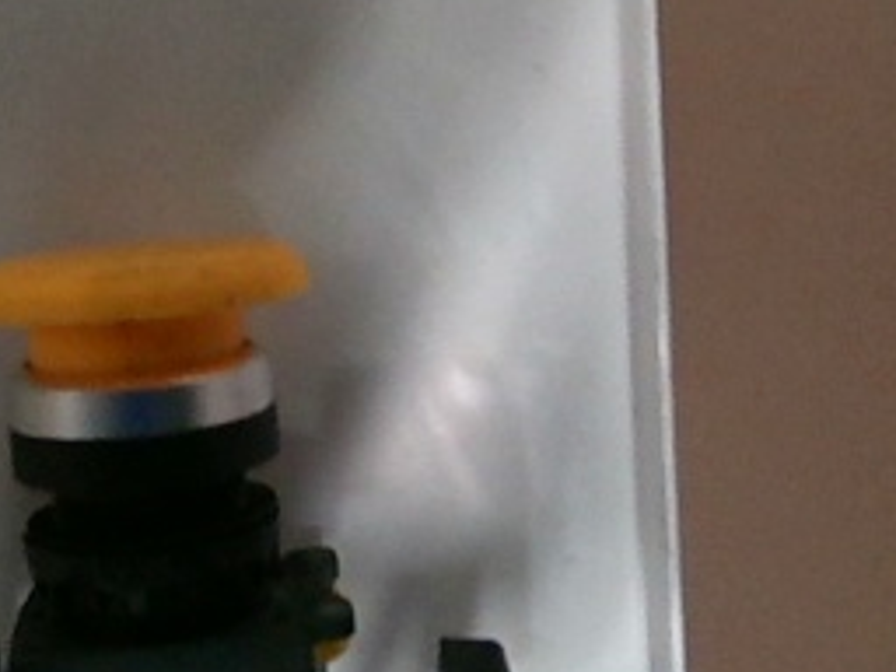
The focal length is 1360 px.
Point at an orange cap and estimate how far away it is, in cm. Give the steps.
Location: (134, 316)
Edges: (129, 248), (141, 384)
Size in the image = √((141 − 129)² + (384 − 248)²) = 137 px
True size ≈ 1.6 cm
Depth = focal length × true size ÷ size in the image = 1360 × 1.6 ÷ 137 = 15.9 cm
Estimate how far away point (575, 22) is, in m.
0.174
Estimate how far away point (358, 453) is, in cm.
17.4
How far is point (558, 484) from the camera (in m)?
0.175
